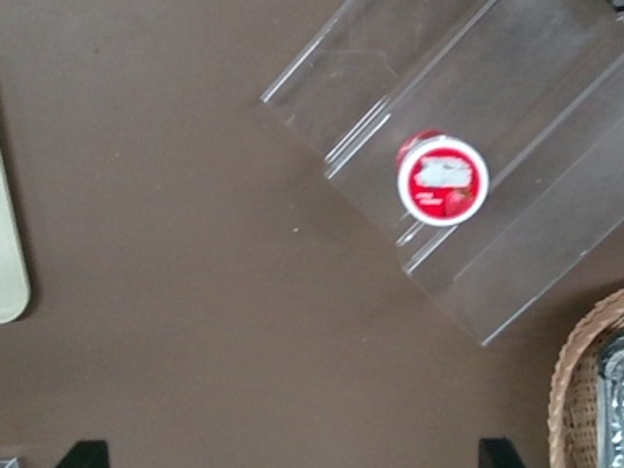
**How far is point (183, 219) from me, looking through this camera (cm)? Return JSON.**
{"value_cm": 58.5}

**Estimate how far from the lens point (611, 428) is. Give it in cm. Return JSON.**
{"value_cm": 52.2}

**Roughly how far is point (342, 367) from point (611, 428) in the actual scene (cm)? Return JSON.**
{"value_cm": 24.3}

**Could you work out the distance between point (427, 20) and point (33, 299) (cm)? Return JSON.**
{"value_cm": 45.0}

**Point (204, 382) is how far from the camera (cm)? Return JSON.**
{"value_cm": 62.4}

**Which sits closer to the camera, point (33, 299) or point (427, 20), in this frame? Return JSON.**
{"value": "point (427, 20)"}

